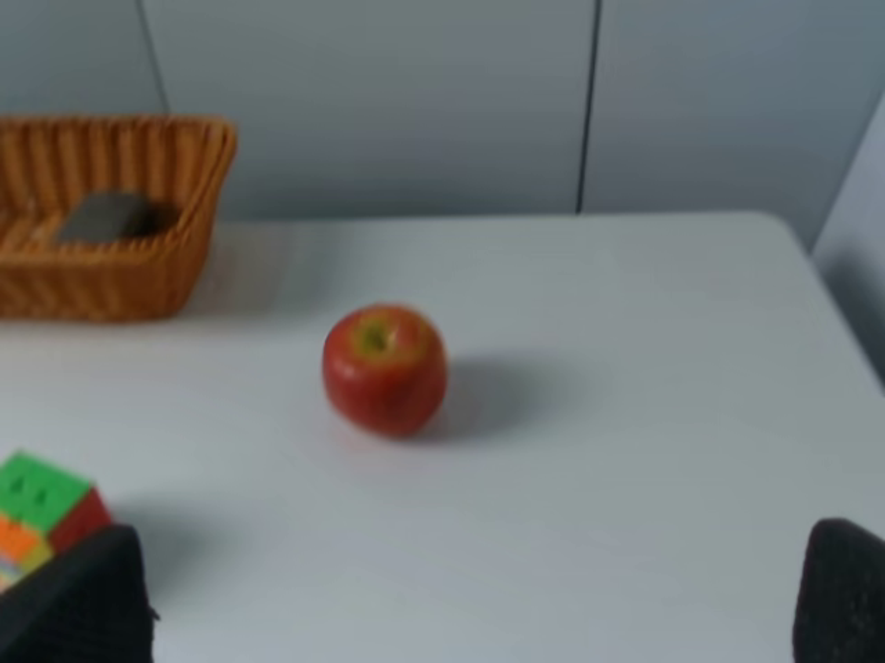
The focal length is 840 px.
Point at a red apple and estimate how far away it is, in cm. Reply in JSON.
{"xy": [383, 369], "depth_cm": 48.5}
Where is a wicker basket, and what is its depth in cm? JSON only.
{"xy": [105, 214], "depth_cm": 66.2}
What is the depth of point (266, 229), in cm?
71.2
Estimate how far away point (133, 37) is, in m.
0.701
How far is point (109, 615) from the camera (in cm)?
10.2
